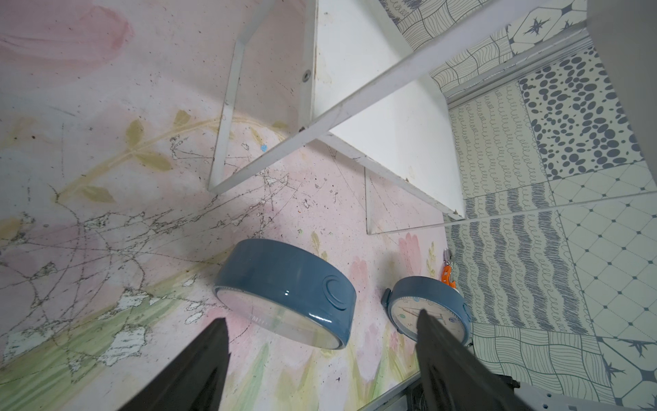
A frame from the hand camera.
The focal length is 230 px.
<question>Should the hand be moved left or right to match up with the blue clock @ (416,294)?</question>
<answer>right</answer>
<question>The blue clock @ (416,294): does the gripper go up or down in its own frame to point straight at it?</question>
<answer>down</answer>
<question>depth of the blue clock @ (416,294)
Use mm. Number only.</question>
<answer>360</answer>
